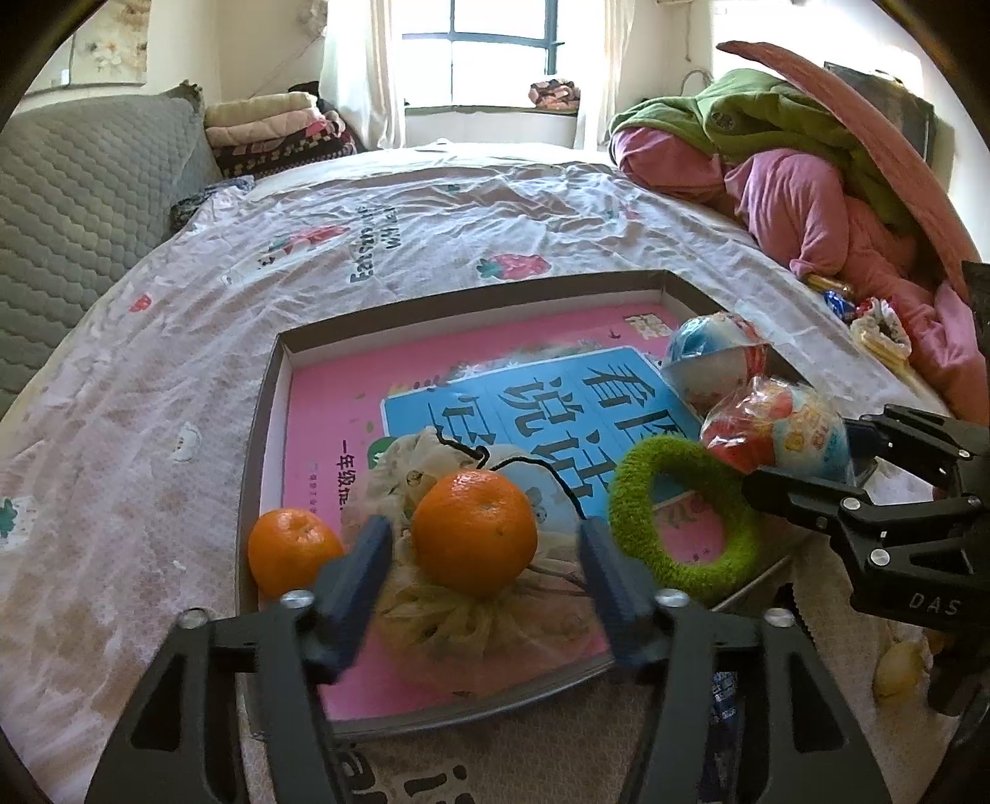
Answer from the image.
A grasp on the orange near [472, 531] requires a jaw opening of about 3.8 centimetres.
The tray near [372, 702] has a depth from the camera of 10.3 centimetres.
